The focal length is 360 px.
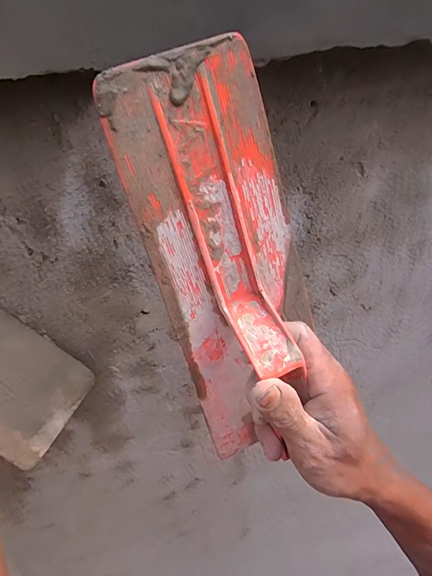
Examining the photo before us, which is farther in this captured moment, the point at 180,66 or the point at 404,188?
the point at 404,188

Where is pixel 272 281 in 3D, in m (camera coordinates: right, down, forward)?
(0.040, -0.004, 0.254)

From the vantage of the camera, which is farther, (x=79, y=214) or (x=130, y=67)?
(x=79, y=214)

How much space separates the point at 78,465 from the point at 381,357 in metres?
0.42

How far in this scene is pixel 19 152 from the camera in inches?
10.36

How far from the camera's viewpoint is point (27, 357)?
32.2 cm

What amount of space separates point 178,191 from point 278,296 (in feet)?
0.35

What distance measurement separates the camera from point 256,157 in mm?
211

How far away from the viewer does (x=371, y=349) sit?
0.43 meters

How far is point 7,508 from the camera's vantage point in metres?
0.51

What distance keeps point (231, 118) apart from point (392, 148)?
17.4cm

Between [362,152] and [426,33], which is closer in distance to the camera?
[426,33]

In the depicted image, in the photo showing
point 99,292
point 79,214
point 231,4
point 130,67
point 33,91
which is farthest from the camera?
point 99,292

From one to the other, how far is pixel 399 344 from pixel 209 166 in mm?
348

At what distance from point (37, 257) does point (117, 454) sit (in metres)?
0.30

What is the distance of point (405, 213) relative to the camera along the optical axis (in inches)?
13.12

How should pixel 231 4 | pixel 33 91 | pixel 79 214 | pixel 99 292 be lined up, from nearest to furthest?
pixel 231 4 → pixel 33 91 → pixel 79 214 → pixel 99 292

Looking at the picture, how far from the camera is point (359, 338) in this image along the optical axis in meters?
0.42

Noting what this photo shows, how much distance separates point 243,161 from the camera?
0.688ft

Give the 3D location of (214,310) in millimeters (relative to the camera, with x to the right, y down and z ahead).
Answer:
(-1, 16, 246)

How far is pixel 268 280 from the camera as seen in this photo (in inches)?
9.93

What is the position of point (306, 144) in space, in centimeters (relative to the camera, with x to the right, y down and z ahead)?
(7.2, -11.4, 28.5)

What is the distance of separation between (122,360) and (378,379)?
1.055ft
